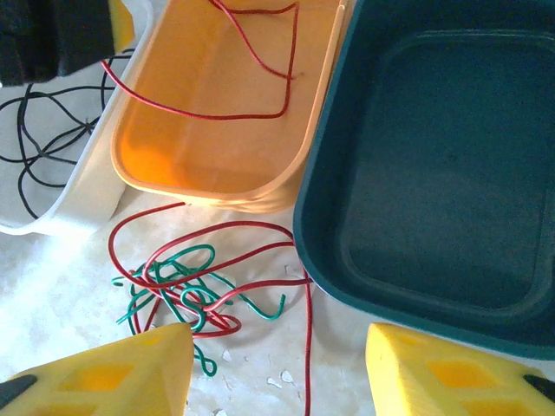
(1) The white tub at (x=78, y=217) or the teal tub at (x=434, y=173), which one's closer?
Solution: the teal tub
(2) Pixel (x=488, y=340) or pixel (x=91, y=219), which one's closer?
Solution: pixel (x=488, y=340)
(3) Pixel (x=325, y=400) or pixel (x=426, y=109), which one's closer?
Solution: pixel (x=325, y=400)
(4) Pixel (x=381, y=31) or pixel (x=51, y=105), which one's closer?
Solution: pixel (x=381, y=31)
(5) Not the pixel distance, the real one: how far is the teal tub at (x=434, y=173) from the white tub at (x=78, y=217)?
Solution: 28.4 cm
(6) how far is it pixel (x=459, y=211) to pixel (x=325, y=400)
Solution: 15.3 cm
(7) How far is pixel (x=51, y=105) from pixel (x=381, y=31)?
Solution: 35.5 cm
